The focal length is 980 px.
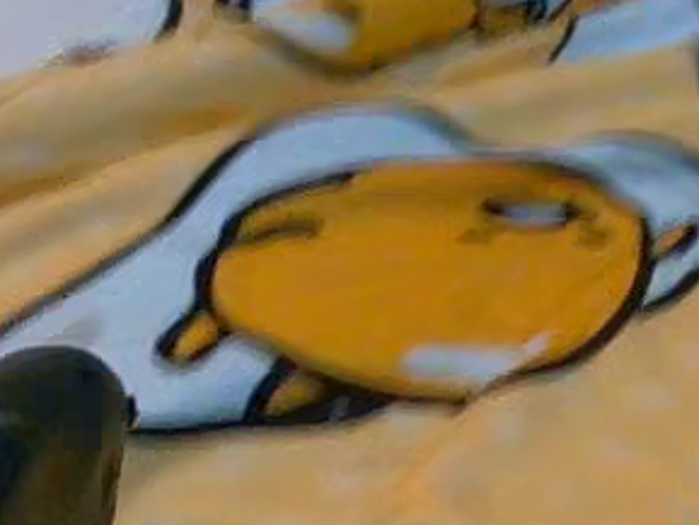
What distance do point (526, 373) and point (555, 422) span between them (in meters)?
0.019

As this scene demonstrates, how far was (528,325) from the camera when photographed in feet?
1.007

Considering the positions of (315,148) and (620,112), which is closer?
(315,148)

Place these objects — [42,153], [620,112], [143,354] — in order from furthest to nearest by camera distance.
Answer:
[620,112] > [42,153] > [143,354]

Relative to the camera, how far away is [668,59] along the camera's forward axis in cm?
44.7

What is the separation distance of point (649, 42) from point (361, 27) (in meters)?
0.178

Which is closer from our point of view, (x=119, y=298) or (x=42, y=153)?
(x=119, y=298)

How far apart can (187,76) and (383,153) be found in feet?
0.270

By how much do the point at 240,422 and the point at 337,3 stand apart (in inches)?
8.33

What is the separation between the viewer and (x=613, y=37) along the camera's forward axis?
0.510m

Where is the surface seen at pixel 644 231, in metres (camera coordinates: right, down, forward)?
(0.105, -0.011, 0.347)

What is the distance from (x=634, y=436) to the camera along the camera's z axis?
0.904 ft

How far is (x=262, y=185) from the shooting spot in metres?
0.348

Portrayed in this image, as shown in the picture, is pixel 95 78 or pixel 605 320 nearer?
pixel 605 320

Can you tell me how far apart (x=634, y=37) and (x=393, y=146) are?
0.207 m

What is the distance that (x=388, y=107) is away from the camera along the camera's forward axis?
0.390 m

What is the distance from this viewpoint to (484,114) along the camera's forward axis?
407 mm

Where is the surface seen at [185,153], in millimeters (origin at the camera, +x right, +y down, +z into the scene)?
(-59, -38, 355)

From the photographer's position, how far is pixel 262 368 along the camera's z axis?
0.934ft

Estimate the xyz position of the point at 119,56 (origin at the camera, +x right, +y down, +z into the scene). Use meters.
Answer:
(-0.090, -0.080, 0.391)

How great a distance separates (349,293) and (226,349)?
0.151ft

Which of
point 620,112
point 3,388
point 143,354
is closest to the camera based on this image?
point 3,388

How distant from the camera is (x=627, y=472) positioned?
0.266 meters
